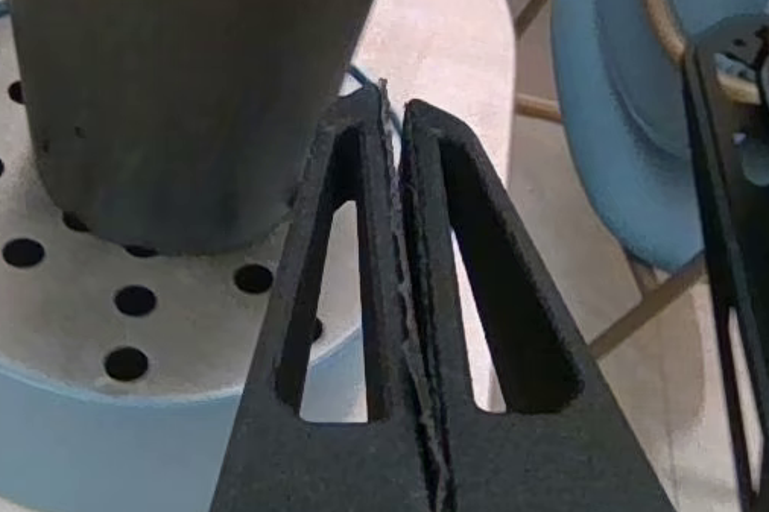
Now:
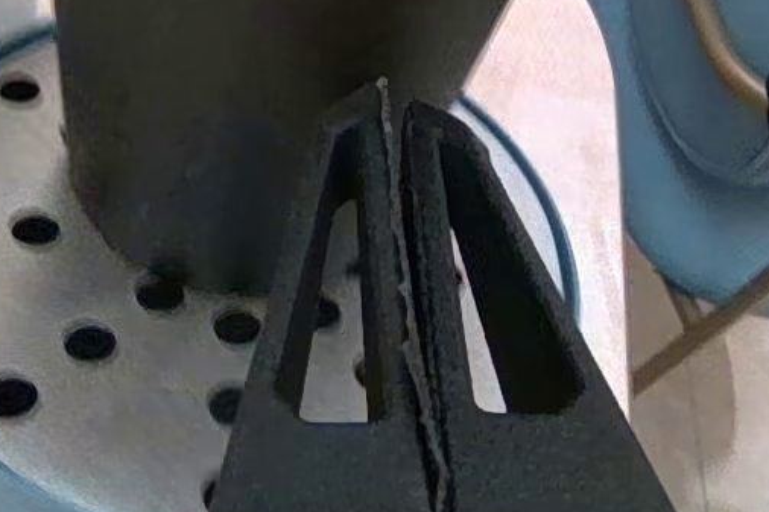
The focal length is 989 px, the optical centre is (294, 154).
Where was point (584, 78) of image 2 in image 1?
[485, 47]
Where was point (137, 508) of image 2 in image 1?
[59, 369]
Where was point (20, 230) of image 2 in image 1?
out of view
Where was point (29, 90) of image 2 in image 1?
out of view
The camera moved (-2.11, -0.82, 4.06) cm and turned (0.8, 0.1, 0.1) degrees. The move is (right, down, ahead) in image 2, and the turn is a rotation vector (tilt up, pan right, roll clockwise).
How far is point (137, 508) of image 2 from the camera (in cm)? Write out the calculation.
Same point in image 1: (59, 369)
Lens distortion: small
With the camera's turn undone = (59, 369) rotated by (-0.8, -0.1, -0.1) degrees = (57, 384)
Parallax in y = 384 - 508 = -124 px
Pixels from centre = 384 - 154 = 230 px
Depth = (focal length * move down - pixels from centre * move ahead) / parallax = (989 * (-0.82) - 230 * 4.06) / (-124) = (-810.98 - 933.8) / (-124) = -1744.78 / (-124) = 14.1 cm
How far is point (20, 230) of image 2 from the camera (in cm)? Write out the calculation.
Same point in image 1: out of view, so can't triangulate
Depth ~ 17.4 cm
